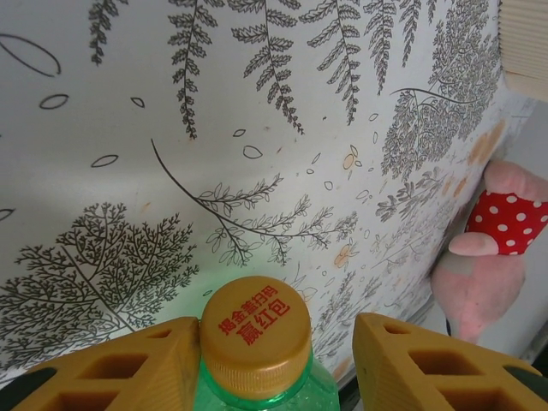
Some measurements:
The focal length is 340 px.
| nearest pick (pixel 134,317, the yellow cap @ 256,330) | yellow cap @ 256,330 |
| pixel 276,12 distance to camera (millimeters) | 86 |
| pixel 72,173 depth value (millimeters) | 70 |
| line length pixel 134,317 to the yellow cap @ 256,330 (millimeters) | 44 |
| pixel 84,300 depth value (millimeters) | 86 |
